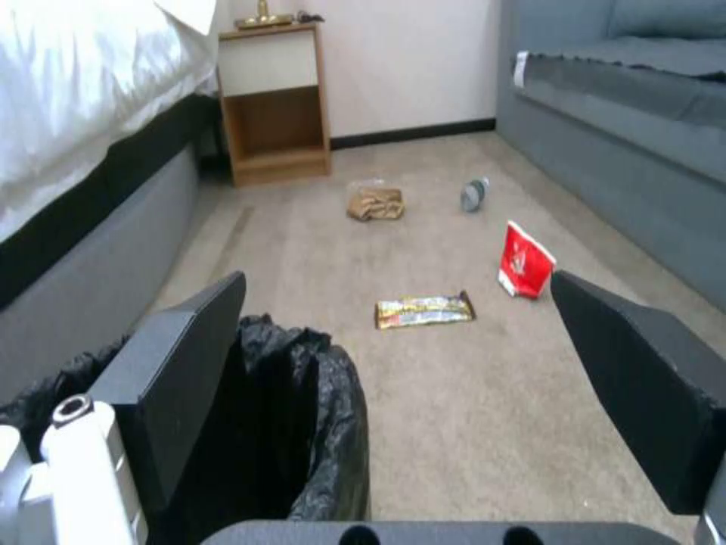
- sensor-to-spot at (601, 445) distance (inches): 20.8
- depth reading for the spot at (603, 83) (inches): 37.9
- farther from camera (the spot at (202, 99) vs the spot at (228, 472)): spot at (202, 99)
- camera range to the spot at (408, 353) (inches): 28.0
